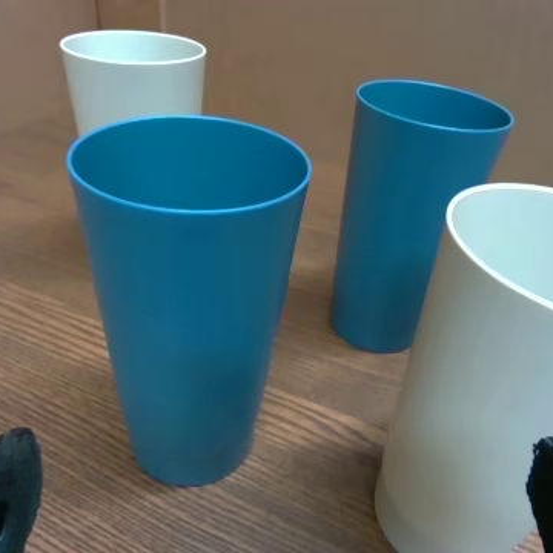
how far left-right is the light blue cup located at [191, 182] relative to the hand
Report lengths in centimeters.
left: 4.7 centimeters
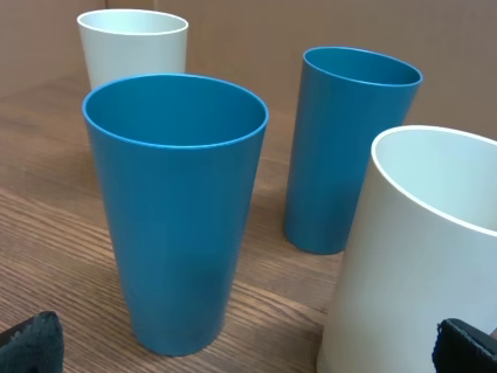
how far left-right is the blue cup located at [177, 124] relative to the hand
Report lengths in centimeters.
left: 4.7 centimeters
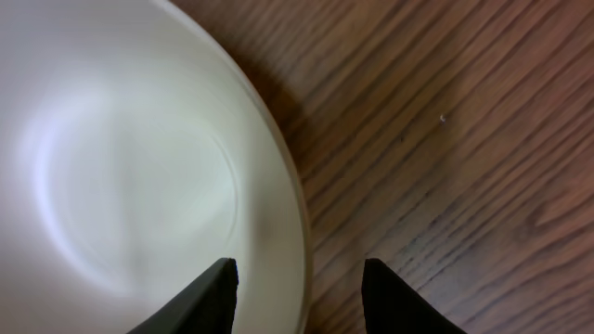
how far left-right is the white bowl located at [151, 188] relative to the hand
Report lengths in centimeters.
left: 7.1 centimeters
